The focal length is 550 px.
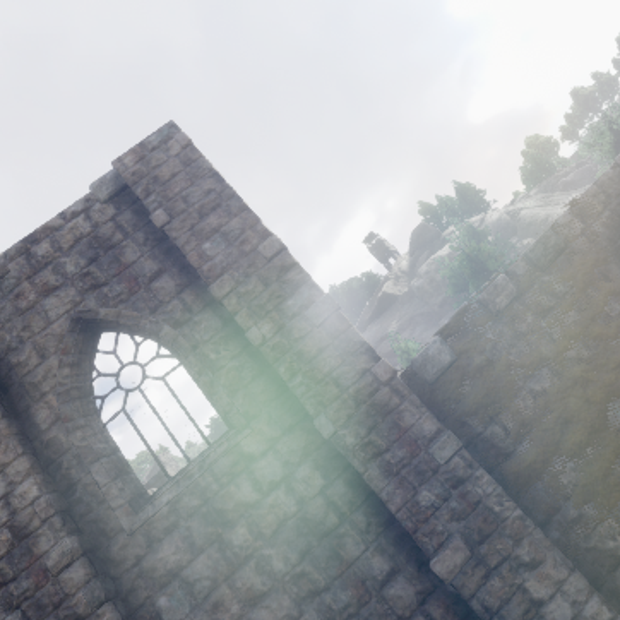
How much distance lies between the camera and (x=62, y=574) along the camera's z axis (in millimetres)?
8084

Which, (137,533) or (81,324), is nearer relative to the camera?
(137,533)

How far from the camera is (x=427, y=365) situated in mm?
8310

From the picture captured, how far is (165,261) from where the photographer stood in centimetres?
945

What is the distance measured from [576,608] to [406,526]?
229 cm

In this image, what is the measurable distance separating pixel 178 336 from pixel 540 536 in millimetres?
5929

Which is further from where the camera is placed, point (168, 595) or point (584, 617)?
point (168, 595)

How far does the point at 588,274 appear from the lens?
8.30 metres

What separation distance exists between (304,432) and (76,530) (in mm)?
3318

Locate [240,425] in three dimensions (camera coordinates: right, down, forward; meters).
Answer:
(-0.97, 1.65, 8.62)

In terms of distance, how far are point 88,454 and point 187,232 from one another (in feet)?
11.8

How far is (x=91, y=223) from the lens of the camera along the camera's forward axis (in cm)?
984

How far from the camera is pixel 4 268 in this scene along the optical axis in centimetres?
981

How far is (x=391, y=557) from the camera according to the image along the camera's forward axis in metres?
7.81

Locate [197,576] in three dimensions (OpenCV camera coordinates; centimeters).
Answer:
(-143, 350, 813)

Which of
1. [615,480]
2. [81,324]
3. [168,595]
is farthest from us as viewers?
[81,324]

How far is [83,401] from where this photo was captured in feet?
30.4

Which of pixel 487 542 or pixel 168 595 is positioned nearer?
pixel 487 542

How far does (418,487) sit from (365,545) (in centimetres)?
108

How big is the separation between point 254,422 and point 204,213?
344 cm

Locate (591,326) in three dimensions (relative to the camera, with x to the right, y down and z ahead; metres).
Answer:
(4.36, 0.24, 8.12)

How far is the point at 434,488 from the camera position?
7.64 metres

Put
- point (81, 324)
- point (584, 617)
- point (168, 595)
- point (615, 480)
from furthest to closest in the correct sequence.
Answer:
1. point (81, 324)
2. point (168, 595)
3. point (615, 480)
4. point (584, 617)
